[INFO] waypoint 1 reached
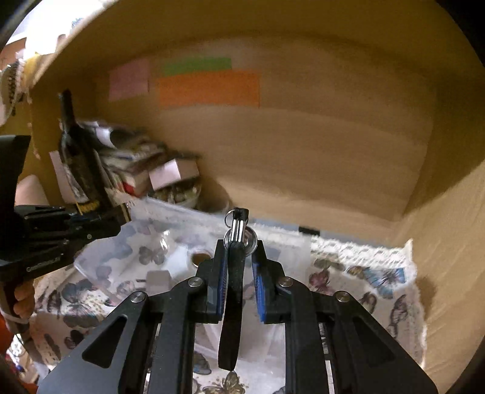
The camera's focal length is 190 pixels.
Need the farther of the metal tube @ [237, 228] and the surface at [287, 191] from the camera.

It would be the surface at [287, 191].

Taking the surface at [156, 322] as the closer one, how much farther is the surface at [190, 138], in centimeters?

By about 28.2 cm.

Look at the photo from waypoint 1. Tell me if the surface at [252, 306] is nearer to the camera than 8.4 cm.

nope

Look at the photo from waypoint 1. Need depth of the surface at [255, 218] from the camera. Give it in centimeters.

Looks like 39.2 cm.

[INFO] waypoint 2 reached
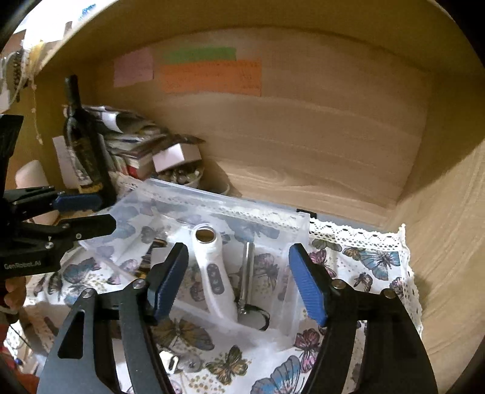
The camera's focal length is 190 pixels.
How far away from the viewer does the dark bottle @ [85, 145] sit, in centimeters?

I'd say 24.4 cm.

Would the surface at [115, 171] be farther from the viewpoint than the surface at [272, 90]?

yep

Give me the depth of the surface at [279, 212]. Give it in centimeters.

The camera is 31.6 cm from the surface at [279, 212].

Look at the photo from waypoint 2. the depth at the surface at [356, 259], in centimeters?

About 25.2 cm.

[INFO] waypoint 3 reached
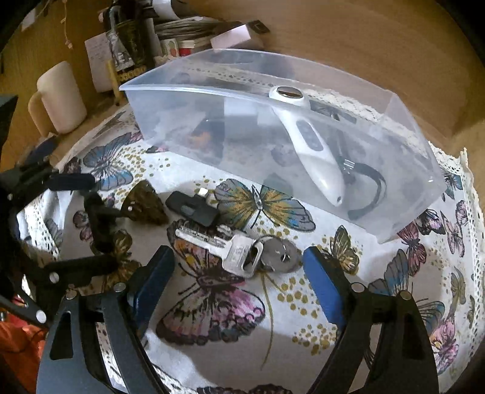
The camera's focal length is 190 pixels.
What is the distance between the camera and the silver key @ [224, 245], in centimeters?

Looks like 11.6 cm.

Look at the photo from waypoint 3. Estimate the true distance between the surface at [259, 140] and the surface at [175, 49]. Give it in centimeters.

The distance is about 28.4 cm.

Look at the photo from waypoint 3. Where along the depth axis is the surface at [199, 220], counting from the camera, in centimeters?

Estimated at 12.3 cm.

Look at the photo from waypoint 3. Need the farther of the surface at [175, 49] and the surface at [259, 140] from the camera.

The surface at [175, 49], I'd say.

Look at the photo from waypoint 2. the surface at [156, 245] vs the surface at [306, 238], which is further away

Probably the surface at [156, 245].

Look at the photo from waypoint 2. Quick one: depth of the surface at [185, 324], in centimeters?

17.5 cm or so.

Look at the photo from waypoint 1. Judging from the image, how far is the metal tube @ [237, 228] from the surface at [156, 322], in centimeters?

About 7.4 cm, straight-line.

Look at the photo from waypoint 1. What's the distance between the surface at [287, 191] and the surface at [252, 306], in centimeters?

It comes to 21.2 cm.

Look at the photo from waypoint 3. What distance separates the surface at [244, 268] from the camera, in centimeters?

Approximately 11.0 cm.

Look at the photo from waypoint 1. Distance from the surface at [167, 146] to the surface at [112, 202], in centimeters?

approx 17.2 cm

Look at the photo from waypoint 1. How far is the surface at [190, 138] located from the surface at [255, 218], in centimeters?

21.1 cm

